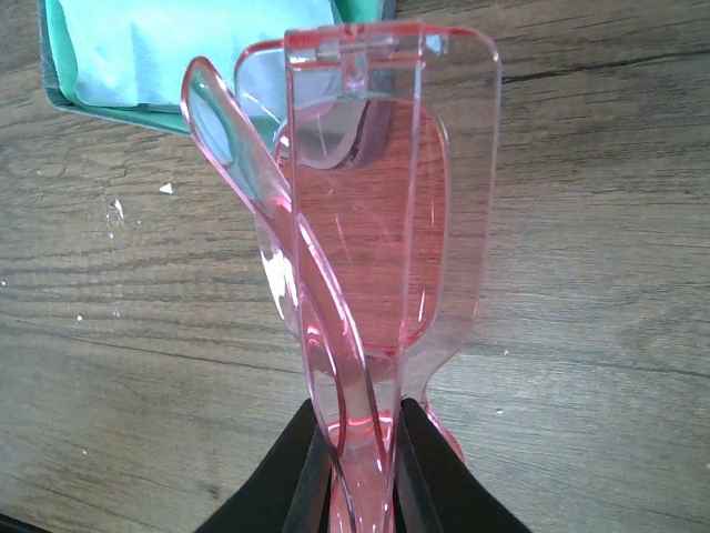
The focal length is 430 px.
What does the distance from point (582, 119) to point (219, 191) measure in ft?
0.498

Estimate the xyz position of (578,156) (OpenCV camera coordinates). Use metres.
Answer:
(0.076, -0.037, 0.145)

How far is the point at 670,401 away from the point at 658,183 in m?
0.079

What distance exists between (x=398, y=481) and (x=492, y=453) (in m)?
0.125

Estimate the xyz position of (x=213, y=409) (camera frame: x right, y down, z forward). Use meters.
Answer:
(-0.079, 0.080, 0.243)

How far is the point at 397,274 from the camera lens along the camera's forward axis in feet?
0.493

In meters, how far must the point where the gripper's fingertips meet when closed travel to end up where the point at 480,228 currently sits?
0.092

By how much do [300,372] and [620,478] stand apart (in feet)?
0.467

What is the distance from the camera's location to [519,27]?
5.56 inches

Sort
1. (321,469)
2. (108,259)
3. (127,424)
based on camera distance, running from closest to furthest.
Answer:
(321,469) → (108,259) → (127,424)

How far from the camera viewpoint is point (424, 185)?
146mm

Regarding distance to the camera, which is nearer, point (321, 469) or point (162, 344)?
point (321, 469)

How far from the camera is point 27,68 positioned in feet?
0.741

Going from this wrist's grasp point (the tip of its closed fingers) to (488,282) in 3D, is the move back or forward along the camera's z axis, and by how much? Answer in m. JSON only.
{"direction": "forward", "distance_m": 0.072}

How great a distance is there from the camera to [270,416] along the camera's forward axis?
0.229 m

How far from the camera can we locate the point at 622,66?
13.4cm

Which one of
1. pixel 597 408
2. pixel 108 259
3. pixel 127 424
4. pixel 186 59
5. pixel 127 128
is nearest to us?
pixel 597 408

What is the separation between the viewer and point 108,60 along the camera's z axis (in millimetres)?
201

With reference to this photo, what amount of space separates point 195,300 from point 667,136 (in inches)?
8.31

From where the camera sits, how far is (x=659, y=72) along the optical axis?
0.430ft

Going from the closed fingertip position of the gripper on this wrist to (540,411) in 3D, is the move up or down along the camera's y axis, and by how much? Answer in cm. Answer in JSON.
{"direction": "down", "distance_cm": 2.4}

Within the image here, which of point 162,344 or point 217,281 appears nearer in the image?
point 217,281

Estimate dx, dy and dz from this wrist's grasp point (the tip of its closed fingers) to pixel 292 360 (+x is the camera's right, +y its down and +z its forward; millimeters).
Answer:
(-31, 12, 118)

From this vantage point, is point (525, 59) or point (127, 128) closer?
point (525, 59)

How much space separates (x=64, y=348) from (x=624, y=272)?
31.4 centimetres

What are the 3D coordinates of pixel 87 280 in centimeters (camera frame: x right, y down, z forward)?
(-15.7, 0.8, 25.3)

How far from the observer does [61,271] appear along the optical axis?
260 millimetres
